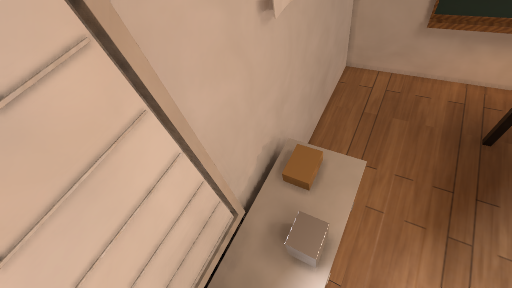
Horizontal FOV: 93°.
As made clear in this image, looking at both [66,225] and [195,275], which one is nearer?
[66,225]

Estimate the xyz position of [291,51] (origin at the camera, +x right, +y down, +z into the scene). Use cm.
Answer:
(21.0, -54.6, 143.5)

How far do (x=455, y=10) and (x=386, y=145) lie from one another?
1217mm

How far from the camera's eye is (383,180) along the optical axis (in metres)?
2.06

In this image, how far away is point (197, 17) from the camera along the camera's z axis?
2.445ft

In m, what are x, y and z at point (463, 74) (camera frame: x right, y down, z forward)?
(2.066, -0.692, 2.419)

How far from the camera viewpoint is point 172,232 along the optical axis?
782mm

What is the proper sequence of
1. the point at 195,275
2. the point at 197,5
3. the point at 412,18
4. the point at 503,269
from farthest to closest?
the point at 412,18
the point at 503,269
the point at 195,275
the point at 197,5

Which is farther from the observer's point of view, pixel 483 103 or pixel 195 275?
pixel 483 103

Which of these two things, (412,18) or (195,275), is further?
(412,18)

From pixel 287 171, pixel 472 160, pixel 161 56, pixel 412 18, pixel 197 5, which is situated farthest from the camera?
pixel 412 18

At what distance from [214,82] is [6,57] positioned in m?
0.61

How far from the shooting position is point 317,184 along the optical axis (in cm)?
136.9

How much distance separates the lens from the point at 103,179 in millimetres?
521

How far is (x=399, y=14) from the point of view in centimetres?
228.0

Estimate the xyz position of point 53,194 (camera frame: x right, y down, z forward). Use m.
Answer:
(-0.370, 0.092, 0.444)

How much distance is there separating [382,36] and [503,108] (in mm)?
1276

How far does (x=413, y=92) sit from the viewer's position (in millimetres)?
2542

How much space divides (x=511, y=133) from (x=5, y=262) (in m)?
3.11

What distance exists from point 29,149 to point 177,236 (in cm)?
52.5

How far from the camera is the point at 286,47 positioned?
1359 mm

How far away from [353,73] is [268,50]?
80.64 inches

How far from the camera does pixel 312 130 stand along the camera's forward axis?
245.1 cm
